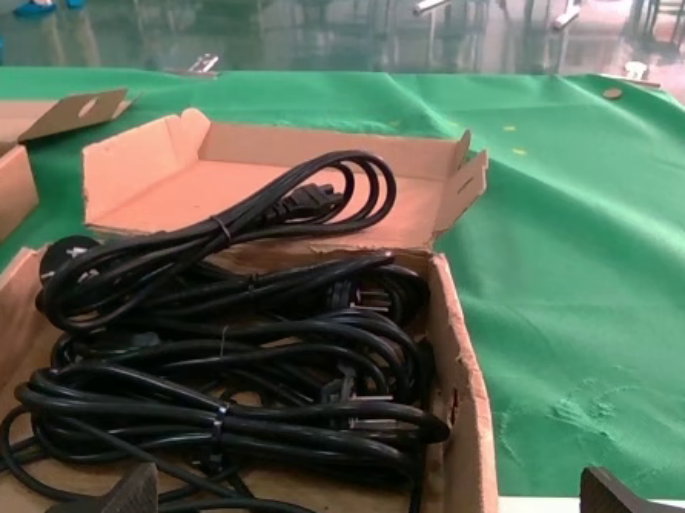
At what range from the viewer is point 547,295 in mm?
375

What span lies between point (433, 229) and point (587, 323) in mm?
108

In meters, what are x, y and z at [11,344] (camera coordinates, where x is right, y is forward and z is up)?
(-0.178, 0.325, -0.047)

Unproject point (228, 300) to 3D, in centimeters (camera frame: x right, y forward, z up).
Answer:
(-6.3, 33.6, -2.4)

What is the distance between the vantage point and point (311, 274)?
331 mm

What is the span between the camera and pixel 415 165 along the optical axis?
49.7 centimetres

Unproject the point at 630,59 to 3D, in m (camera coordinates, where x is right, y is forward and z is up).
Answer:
(1.367, 2.790, 0.938)

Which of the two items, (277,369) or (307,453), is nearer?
(307,453)

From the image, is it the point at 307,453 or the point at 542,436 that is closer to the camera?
the point at 307,453

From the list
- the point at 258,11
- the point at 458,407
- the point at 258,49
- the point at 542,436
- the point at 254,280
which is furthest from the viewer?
the point at 258,11

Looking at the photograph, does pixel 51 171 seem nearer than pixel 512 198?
No

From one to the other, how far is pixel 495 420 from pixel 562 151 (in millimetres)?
319

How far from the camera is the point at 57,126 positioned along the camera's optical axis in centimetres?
50.4

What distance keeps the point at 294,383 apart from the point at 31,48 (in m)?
3.484

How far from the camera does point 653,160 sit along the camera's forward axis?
20.37 inches

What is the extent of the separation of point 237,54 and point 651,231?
2843 mm

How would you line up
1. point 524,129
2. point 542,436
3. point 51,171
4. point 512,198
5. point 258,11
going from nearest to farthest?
point 542,436 < point 512,198 < point 51,171 < point 524,129 < point 258,11

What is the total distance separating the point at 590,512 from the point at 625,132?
510mm

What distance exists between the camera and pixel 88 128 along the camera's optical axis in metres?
0.591

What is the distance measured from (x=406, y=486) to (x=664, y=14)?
3868mm

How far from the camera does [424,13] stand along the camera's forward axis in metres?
3.474

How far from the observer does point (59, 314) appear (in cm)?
30.0

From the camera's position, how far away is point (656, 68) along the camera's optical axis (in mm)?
2694
